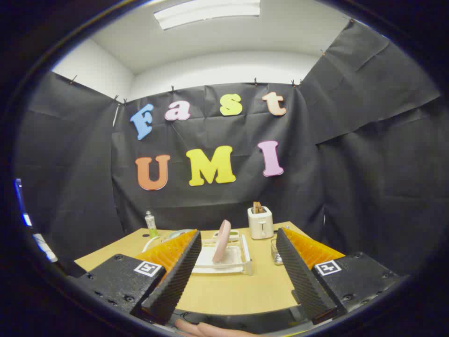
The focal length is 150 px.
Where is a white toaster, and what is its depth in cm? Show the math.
Position in the image: (259, 220)
Edge pixels: (248, 224), (273, 221)
Size in pixels = sqrt((273 - 248)^2 + (224 - 221)^2) = 25 px
Actual size ≈ 12.9 cm
Distance = focal length * actual size / size in pixels = 150 * 12.9 / 25 = 77.4 cm
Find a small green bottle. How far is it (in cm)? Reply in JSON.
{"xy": [149, 218], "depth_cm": 76.2}
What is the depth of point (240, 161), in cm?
110.2
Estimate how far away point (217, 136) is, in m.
1.091
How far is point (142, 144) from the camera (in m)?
1.032
